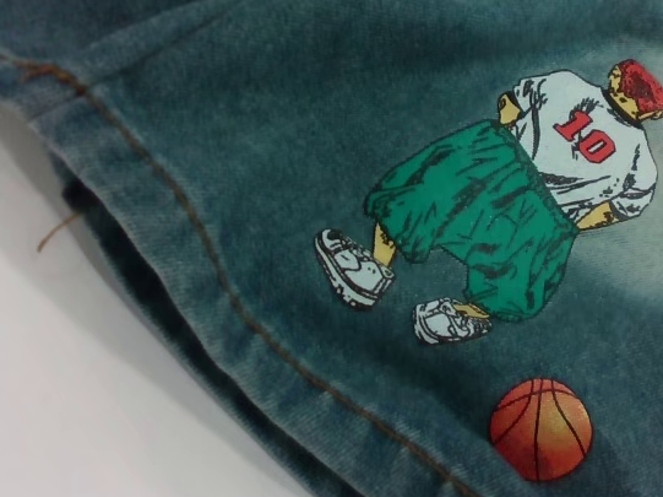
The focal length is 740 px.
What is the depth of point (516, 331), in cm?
21.1
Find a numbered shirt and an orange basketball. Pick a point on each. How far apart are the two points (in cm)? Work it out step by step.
Numbered shirt: at (593, 155), depth ≈ 24.8 cm
Orange basketball: at (539, 428), depth ≈ 20.1 cm
Gap across the image ≈ 8.3 cm
Depth gap = 24.8 - 20.1 = 4.7 cm
Distance = √(gap across the image² + depth gap²) = √(8.3² + 4.7²) = 9.5 cm
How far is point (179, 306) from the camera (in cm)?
17.5
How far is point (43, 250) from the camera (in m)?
0.175
